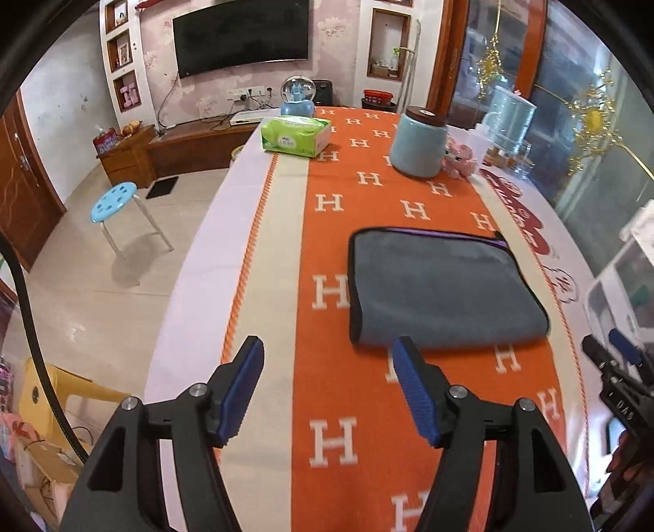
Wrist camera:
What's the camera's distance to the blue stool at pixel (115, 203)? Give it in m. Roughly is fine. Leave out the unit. 0.88
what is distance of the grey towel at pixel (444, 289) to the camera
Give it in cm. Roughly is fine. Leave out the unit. 30
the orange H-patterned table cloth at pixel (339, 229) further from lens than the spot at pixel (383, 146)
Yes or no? No.
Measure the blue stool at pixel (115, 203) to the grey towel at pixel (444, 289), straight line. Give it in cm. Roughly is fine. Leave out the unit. 139
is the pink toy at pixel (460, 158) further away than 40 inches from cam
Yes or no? No.
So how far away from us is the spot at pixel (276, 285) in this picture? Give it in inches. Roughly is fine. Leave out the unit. 12
